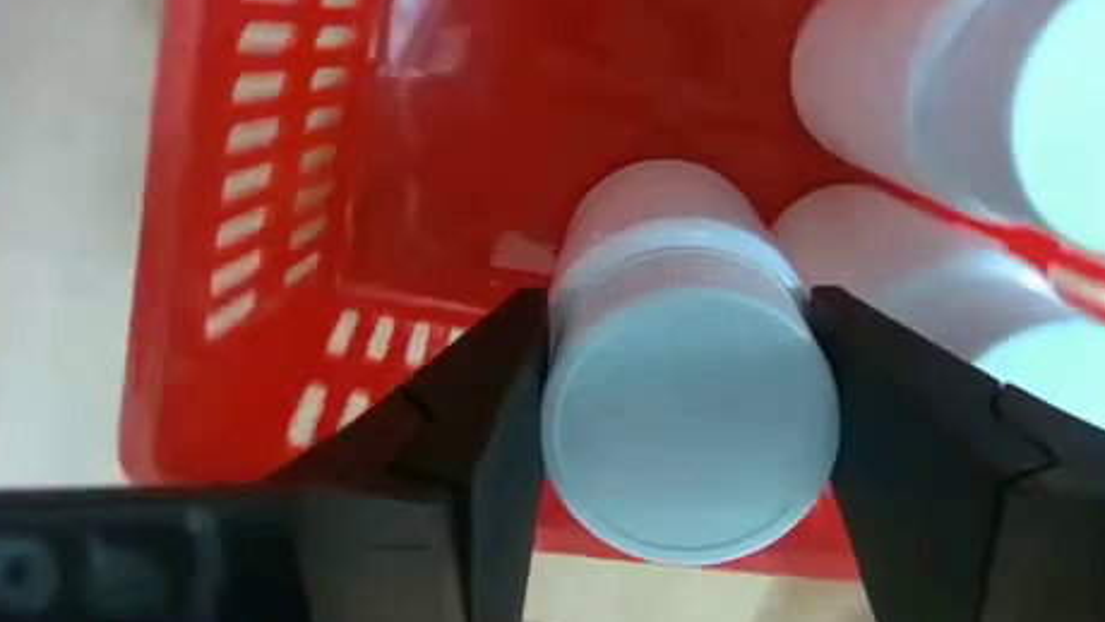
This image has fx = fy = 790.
Q1. I'm curious, is the round cap at (690, 397) narrower than 20 mm? Yes or no?
A1. No

Q2. For the red basket at (354, 162), the stationary target, which direction must the round cap at (690, 397) be moved horizontally in the image?
A2. Left

Q3. Where is the round cap at (690, 397) vertically in the frame compared to the red basket at (354, 162), up or down?
A3. Down

Q4. The red basket at (354, 162) doesn't move, so does the round cap at (690, 397) have to travel farther from the camera or closer to the camera to get to it?
A4. Farther

